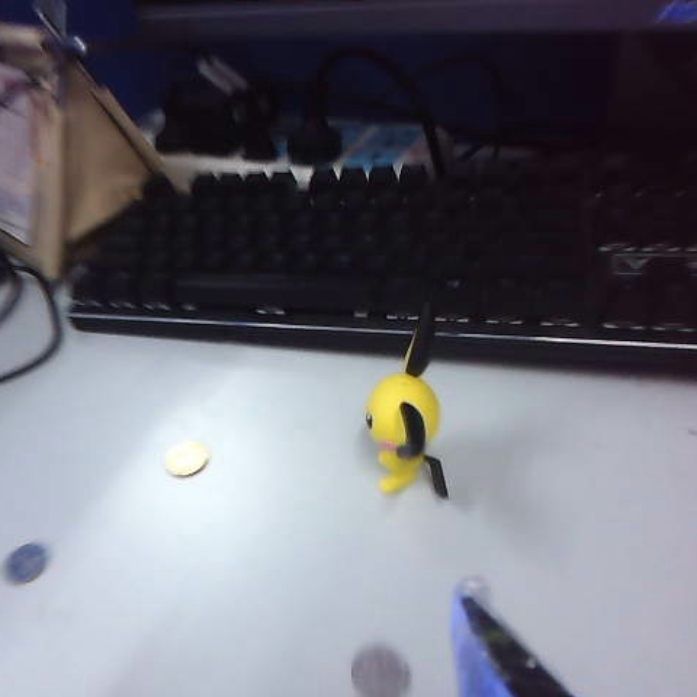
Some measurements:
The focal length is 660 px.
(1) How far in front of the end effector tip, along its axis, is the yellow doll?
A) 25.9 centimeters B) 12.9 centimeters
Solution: B
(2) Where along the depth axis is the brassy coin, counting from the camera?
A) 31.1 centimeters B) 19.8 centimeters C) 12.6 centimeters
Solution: A
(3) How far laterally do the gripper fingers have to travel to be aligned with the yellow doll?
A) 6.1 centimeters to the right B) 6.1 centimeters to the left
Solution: A
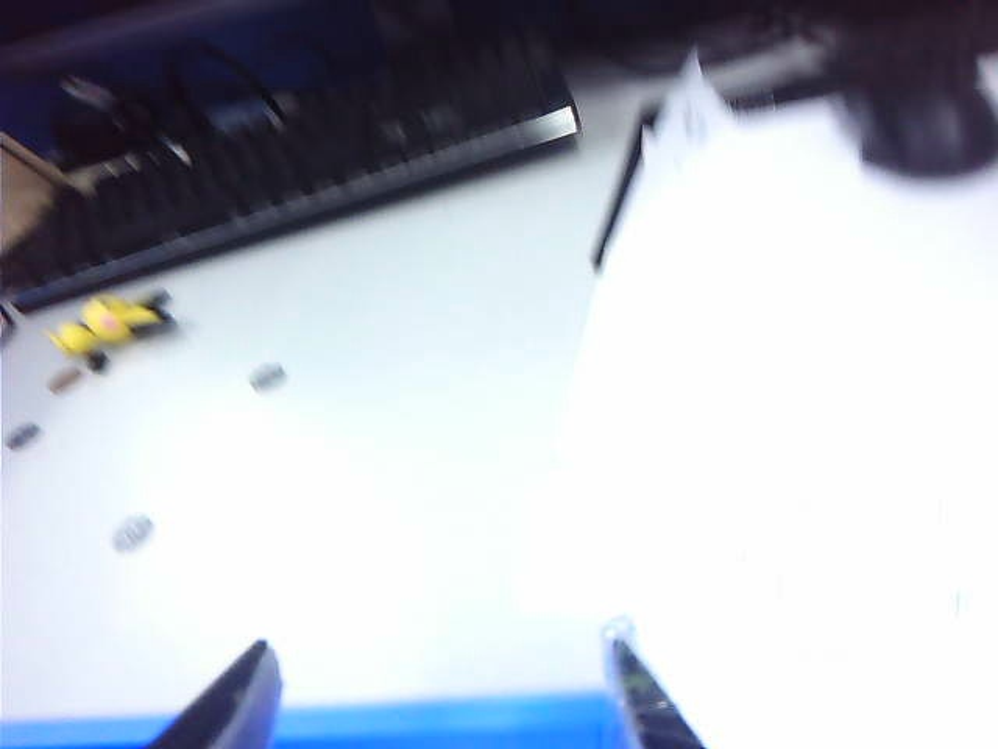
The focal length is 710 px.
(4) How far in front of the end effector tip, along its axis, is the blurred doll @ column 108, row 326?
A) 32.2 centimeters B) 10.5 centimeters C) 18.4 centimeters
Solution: A
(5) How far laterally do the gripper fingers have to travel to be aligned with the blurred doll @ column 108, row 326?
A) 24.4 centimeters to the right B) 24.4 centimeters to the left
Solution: B
